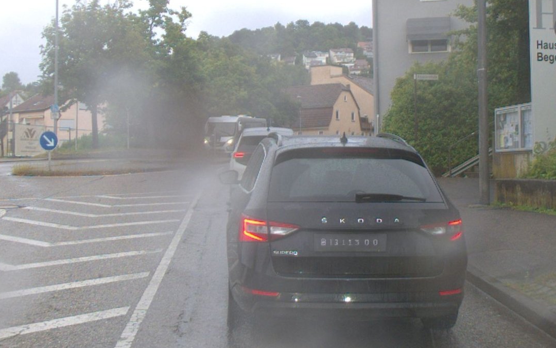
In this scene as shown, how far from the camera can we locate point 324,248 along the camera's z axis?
5217mm

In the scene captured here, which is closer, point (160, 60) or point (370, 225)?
point (370, 225)

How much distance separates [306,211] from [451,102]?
20.2 meters

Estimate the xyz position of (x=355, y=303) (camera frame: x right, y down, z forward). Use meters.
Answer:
(0.48, 0.76, 5.19)

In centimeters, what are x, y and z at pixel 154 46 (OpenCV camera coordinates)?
(-797, -787, 5354)

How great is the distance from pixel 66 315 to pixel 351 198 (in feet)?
9.82

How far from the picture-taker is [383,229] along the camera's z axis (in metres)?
5.22

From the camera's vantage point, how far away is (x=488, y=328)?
529 cm

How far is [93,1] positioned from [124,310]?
38824 mm

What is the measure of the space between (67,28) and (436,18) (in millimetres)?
21478

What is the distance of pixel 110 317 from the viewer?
6891mm

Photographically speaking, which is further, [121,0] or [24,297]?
[121,0]

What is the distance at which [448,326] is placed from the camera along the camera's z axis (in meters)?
5.28

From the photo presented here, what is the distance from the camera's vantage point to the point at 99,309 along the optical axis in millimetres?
7225

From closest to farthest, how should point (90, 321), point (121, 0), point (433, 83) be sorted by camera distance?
point (90, 321), point (433, 83), point (121, 0)

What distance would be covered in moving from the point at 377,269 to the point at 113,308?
2.90 m

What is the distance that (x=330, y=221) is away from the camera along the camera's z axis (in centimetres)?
520

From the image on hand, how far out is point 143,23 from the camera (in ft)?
172

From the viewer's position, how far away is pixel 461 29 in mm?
32659

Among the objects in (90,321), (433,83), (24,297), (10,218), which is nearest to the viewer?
(90,321)

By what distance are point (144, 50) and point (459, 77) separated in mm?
24679

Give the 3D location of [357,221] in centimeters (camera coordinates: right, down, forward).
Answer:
(50, 29, 530)

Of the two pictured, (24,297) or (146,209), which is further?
(146,209)
